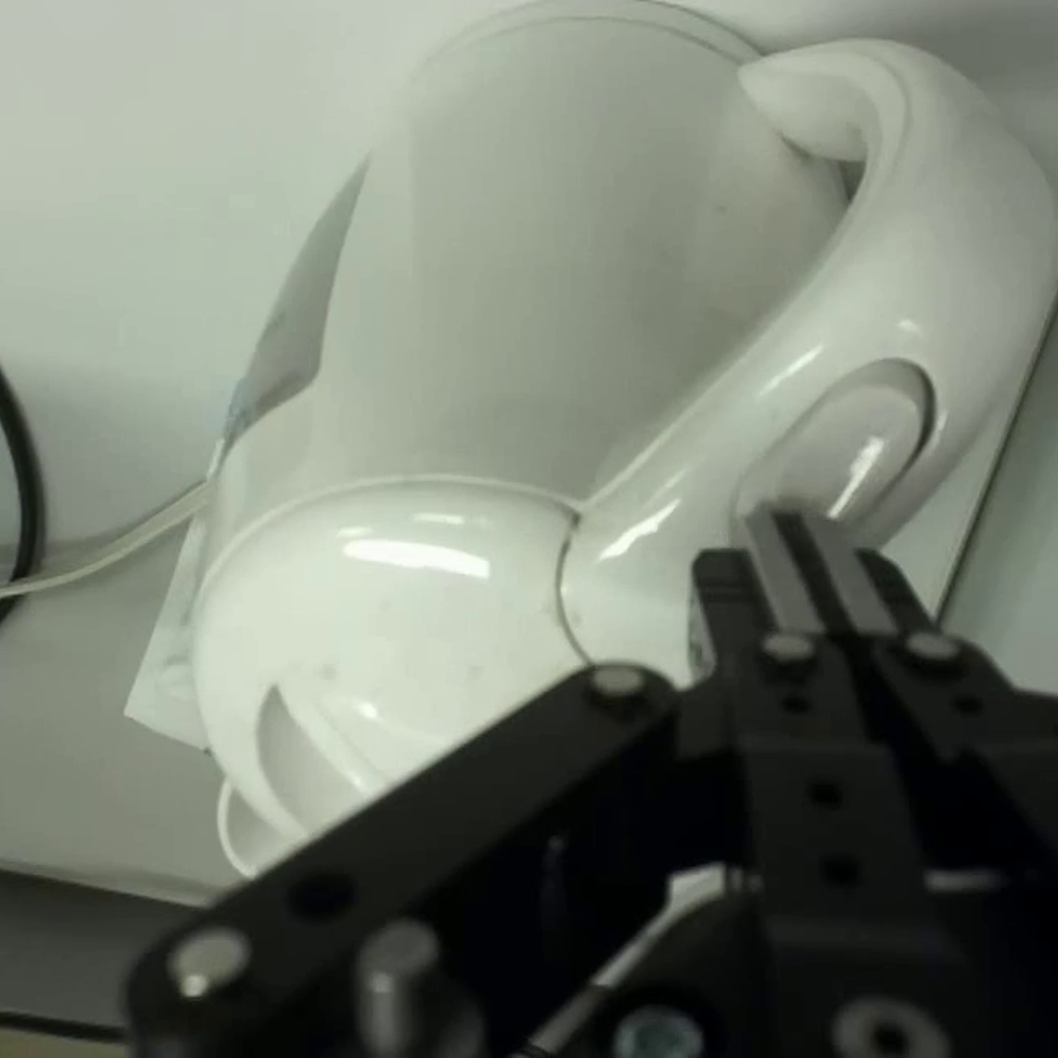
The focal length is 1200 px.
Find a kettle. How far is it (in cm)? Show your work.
Position in the image: (615, 340)
Edge pixels: (192, 646), (957, 74)
Span in the image = √((957 - 192)² + (646 - 74)²) = 955 px
Actual span ≈ 16.0 cm
Distance from the camera = focal length · actual span / span in the image = 1200 · 16.0 / 955 = 20.1 cm
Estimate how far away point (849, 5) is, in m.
0.34
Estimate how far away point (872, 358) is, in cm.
15.8
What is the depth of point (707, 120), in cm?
27.7
